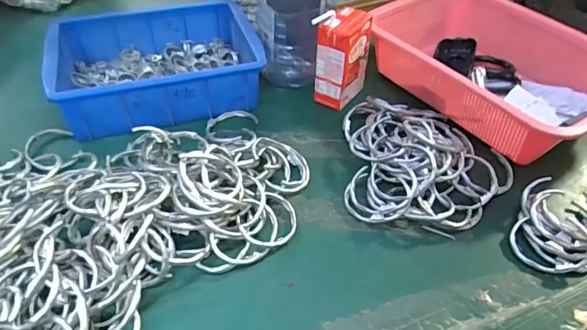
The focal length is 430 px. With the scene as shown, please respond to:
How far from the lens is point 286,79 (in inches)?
23.28

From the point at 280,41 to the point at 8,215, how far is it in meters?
0.351

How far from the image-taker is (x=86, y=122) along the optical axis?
0.481 meters

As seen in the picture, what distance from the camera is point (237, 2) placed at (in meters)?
0.607

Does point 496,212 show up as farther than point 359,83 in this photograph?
No

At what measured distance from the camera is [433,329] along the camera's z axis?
1.156ft

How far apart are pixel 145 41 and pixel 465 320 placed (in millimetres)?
523

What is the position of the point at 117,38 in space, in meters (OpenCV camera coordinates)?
(-0.240, -0.172, 0.584)

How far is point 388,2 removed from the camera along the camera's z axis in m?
0.623

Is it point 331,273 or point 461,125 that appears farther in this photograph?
point 461,125

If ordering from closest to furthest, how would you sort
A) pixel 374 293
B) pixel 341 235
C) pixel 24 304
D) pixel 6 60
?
pixel 24 304 → pixel 374 293 → pixel 341 235 → pixel 6 60

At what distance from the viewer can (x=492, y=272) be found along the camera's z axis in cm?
39.7

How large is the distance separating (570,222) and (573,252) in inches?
1.12

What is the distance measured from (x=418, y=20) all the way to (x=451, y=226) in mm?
358

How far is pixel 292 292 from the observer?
37.3 cm

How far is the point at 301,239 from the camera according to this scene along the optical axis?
40.9cm

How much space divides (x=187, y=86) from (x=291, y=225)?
205 millimetres

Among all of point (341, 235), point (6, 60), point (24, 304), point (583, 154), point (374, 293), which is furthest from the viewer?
point (6, 60)

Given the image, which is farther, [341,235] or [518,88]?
[518,88]

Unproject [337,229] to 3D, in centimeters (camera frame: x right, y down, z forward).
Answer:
(4.3, 6.3, 41.9)

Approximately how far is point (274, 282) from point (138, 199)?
5.49 inches

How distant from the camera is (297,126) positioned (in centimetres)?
53.1

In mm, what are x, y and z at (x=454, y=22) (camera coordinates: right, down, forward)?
(246, -218, 654)
